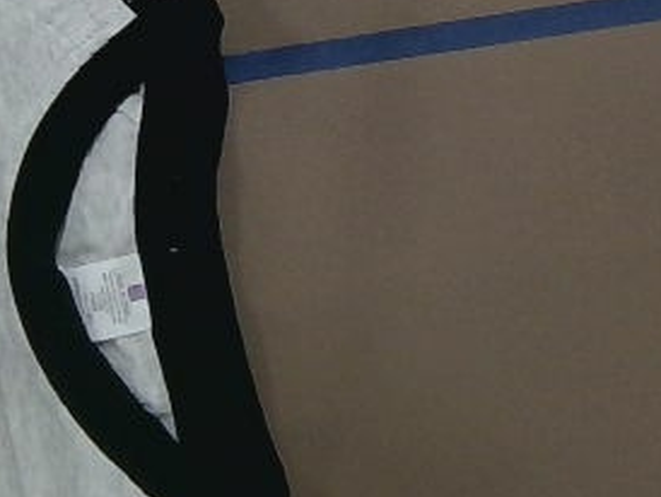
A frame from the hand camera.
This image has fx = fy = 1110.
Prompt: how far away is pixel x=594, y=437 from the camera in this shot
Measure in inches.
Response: 14.7 inches

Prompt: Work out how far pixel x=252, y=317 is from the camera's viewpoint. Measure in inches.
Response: 14.7 inches

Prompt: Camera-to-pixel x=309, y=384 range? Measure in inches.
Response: 14.7 inches

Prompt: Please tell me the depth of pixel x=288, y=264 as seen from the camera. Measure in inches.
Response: 14.6 inches

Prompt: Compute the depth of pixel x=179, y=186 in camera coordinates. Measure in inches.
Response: 14.6 inches

